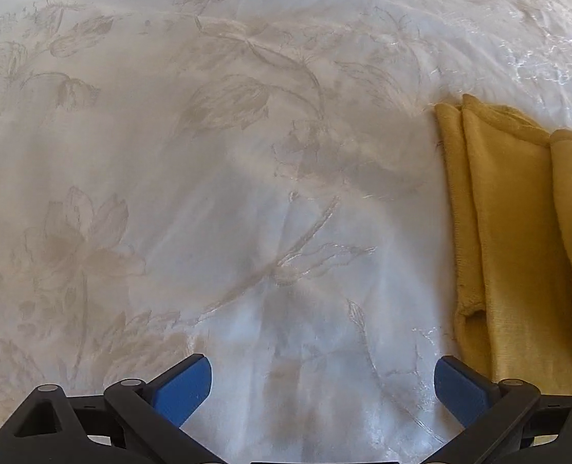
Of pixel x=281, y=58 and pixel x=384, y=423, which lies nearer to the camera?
pixel x=384, y=423

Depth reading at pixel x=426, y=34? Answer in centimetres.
30.1

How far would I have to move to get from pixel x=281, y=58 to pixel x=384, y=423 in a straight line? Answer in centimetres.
24.4

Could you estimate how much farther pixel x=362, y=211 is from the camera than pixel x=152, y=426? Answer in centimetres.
13.4

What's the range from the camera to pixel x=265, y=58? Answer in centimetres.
25.9

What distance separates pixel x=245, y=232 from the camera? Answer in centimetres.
19.6

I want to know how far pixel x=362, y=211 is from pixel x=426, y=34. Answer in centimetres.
21.4

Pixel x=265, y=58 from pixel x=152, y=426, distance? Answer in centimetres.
25.1

